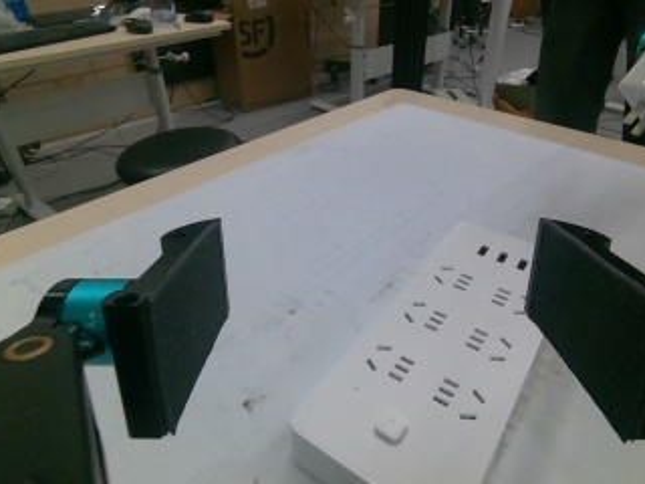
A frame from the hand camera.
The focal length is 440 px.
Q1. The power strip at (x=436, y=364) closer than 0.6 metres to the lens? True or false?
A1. True.

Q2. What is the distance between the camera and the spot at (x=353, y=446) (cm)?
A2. 19.4 centimetres.

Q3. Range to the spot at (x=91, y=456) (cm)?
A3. 4.7 centimetres.

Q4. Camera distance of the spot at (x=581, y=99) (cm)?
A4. 115.5 centimetres.

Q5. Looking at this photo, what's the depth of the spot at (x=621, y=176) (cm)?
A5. 46.1 centimetres.

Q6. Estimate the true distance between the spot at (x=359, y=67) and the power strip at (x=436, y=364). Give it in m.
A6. 2.268 metres.

